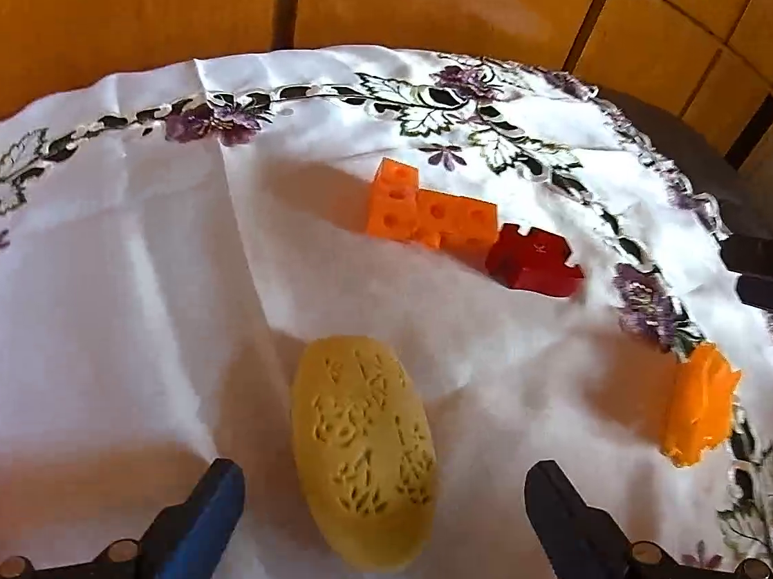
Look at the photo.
Need the farther of the red block at pixel (532, 261) and the white embroidered cloth at pixel (110, 308) from the camera.
=> red block
Could you tell me the width of the yellow oval carved block at pixel (364, 450), in mm? Just the number.
=> 38
Measure the straight-line distance from the yellow oval carved block at pixel (364, 450) to the white embroidered cloth at pixel (110, 308). Answer in mm. Just the number.
=> 119
